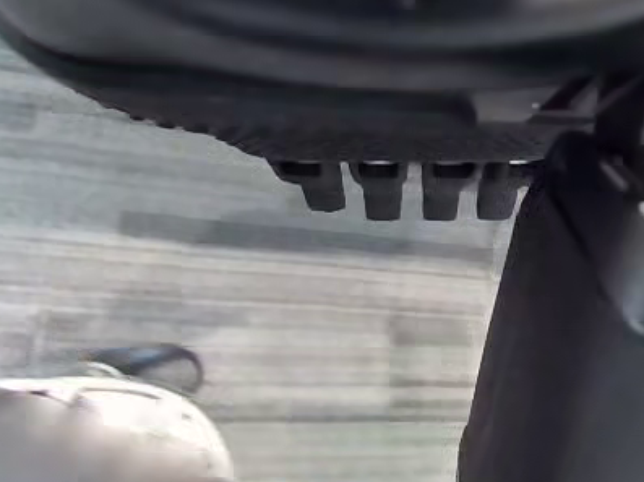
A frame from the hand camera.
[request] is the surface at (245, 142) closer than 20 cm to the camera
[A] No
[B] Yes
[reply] B
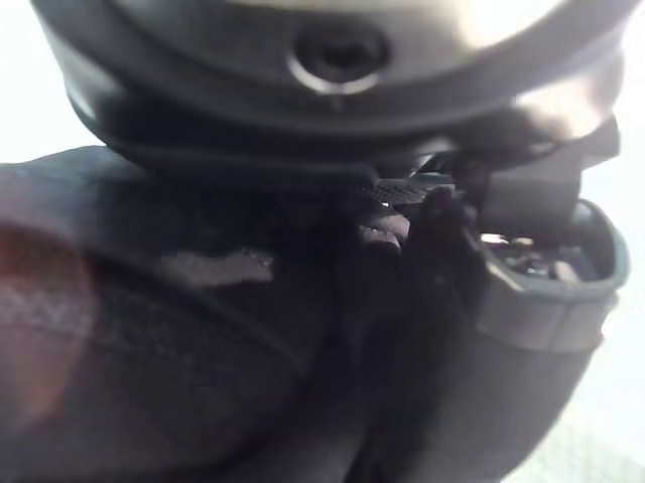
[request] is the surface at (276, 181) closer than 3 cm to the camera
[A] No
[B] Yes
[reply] A
